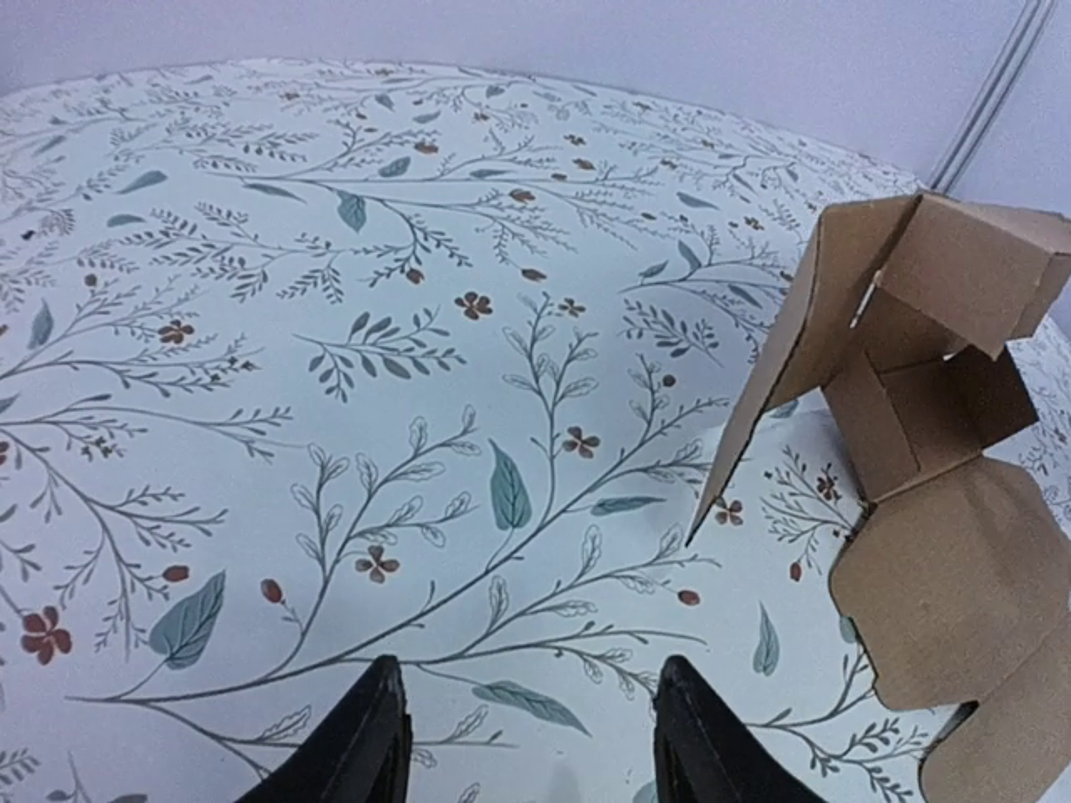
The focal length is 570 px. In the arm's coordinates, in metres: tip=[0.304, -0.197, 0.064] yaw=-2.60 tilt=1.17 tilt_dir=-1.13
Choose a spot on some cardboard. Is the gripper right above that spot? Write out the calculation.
Cardboard: pixel (912, 291)
Where the gripper would land: (479, 730)
Gap right in the image ≈ 0.133 m
Gap up in the image ≈ 0.120 m
Image right, in the arm's axes = (cos(yaw), sin(yaw)) = (cos(-2.60), sin(-2.60)) = (-0.857, -0.516)
Image up, in the arm's axes = (-sin(yaw), cos(yaw)) = (0.516, -0.857)
Move = gap right × image right + gap up × image up = 0.133 × (-0.857, -0.516) + 0.120 × (0.516, -0.857) = (-0.052, -0.171) m
Goal = tip + move = (0.304, -0.197) + (-0.052, -0.171) = (0.252, -0.368) m
Distance to move = √((-0.052)² + (-0.171)²) = 0.179 m
Lined up (within 0.02 m)? 0.179 ≥ 0.02, so no
